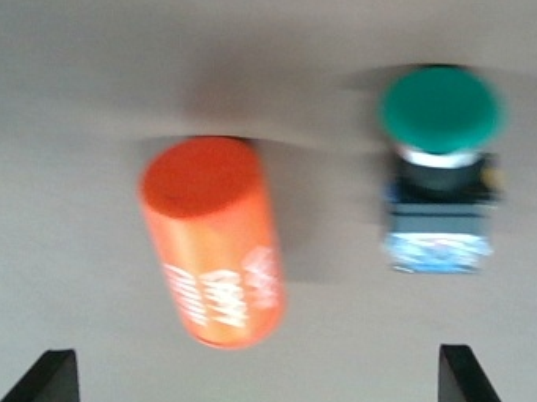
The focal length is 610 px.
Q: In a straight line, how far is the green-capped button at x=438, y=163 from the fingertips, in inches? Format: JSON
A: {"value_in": 3.2}
